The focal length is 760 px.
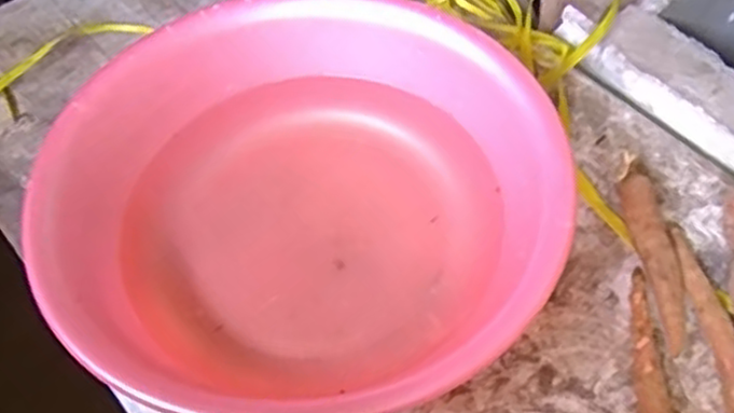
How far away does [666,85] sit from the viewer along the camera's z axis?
2.528ft

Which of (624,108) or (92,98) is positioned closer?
(92,98)

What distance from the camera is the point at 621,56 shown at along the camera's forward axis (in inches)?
31.68

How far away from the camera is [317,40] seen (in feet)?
2.38

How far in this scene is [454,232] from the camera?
25.89 inches

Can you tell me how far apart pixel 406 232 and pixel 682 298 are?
9.44 inches

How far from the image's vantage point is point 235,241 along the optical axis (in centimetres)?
67.1

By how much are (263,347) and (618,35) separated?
0.50 metres

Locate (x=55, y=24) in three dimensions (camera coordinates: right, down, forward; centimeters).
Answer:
(-35.3, -20.5, 88.9)

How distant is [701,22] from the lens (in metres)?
0.95

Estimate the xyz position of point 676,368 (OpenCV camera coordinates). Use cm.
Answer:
(25.2, 13.1, 60.1)

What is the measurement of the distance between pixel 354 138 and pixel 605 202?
0.24 meters

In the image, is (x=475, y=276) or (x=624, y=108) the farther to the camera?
(x=624, y=108)

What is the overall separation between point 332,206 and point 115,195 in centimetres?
18.7

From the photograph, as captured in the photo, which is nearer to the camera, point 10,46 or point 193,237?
point 193,237

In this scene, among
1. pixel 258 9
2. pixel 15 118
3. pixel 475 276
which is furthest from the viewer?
pixel 15 118

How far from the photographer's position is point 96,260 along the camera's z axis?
2.019 feet

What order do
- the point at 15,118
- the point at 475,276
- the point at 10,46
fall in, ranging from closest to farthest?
the point at 475,276, the point at 15,118, the point at 10,46

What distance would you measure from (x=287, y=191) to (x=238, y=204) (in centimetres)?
4.5

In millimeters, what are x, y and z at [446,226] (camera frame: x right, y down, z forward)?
(70, 18, 661)

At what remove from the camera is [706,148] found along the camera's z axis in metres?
0.75

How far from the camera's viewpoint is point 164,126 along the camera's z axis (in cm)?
71.3

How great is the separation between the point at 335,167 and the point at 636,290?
29.1 centimetres
